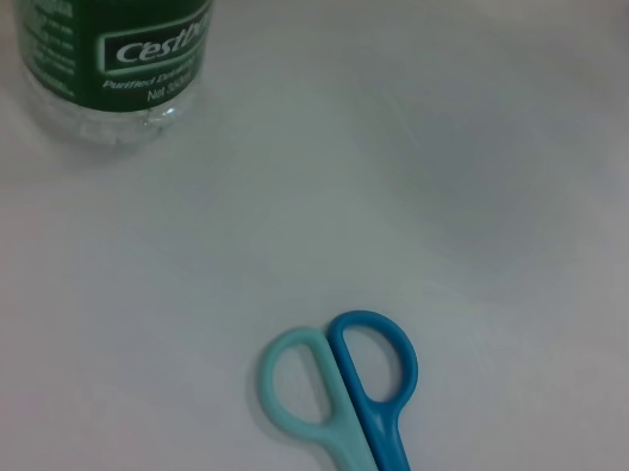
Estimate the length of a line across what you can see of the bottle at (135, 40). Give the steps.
Actual size ≈ 5.4 cm
Edges: (19, 40), (205, 40)
Apparent size = 205 - 19 = 186 px
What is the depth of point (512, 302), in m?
0.26
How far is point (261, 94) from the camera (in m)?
0.27
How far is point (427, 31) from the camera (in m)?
0.30
